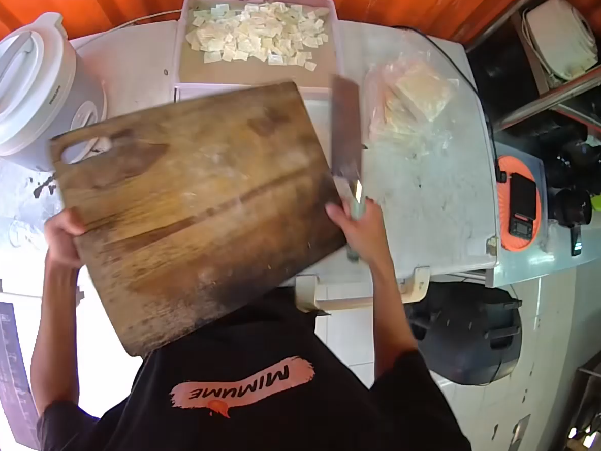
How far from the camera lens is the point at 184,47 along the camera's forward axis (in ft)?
1.94

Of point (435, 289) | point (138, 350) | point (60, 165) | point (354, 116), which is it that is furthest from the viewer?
point (435, 289)

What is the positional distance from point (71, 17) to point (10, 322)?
173.2cm

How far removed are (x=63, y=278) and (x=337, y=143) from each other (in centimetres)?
44.6

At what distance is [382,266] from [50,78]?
0.60 m

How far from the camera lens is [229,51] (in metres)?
0.61

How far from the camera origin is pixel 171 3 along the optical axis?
687 millimetres

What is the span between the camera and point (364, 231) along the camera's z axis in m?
0.48

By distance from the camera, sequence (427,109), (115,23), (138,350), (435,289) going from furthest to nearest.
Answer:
(435,289) > (115,23) > (427,109) > (138,350)

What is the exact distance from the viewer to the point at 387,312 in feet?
1.49

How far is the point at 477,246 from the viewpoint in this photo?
0.70m

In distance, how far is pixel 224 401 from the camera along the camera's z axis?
0.26m

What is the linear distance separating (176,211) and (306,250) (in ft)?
0.67

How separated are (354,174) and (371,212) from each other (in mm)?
65

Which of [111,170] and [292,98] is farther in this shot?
[292,98]

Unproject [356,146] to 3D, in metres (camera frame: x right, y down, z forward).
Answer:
(0.088, -0.117, 0.458)

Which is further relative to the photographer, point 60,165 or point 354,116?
point 354,116

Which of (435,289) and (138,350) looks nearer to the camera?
(138,350)

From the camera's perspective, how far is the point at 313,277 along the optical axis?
2.053 ft

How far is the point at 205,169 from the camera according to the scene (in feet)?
1.30

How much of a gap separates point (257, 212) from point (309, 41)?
18.57 inches

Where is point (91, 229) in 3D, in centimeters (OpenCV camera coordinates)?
(-24.0, 0.5, 30.4)

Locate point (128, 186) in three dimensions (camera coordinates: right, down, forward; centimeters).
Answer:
(-20.6, -4.7, 33.5)
